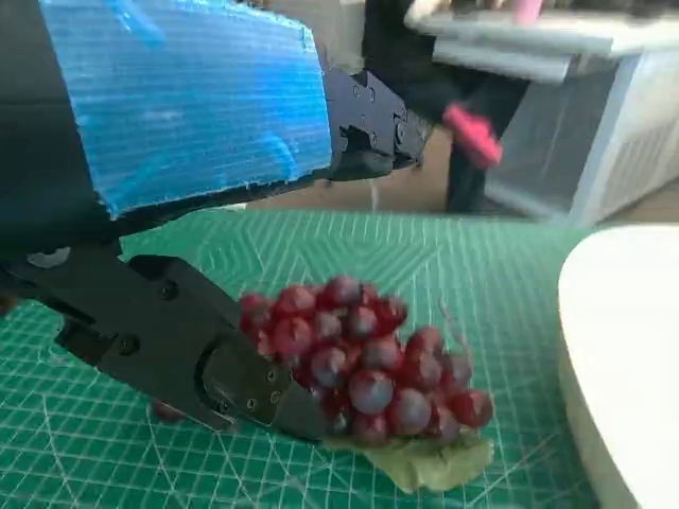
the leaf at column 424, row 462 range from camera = 171 mm
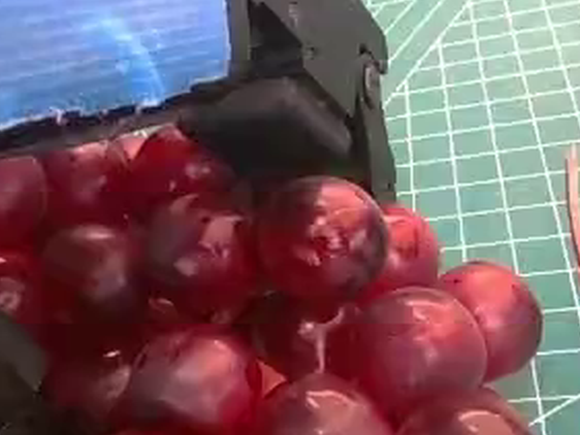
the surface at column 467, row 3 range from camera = 260 mm
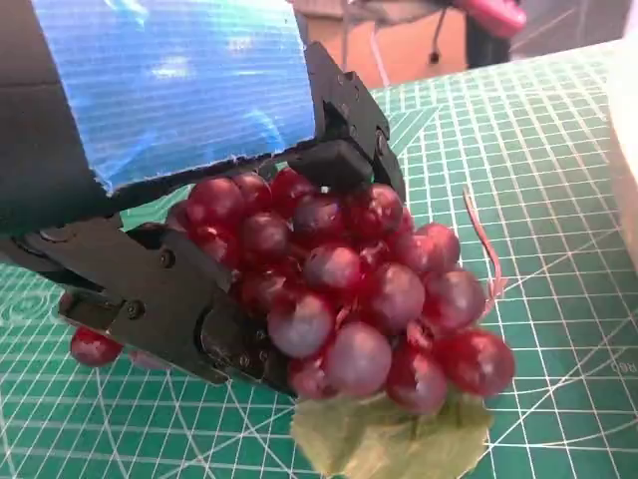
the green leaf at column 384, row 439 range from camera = 122 mm
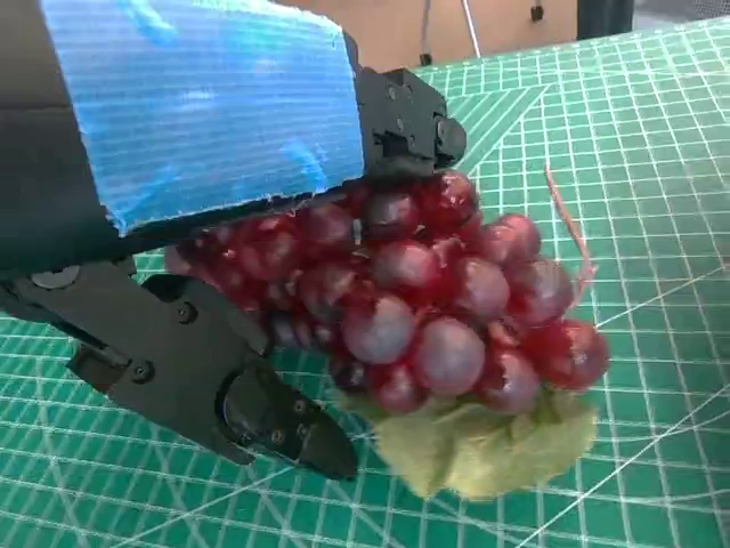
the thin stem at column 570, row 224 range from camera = 180 mm
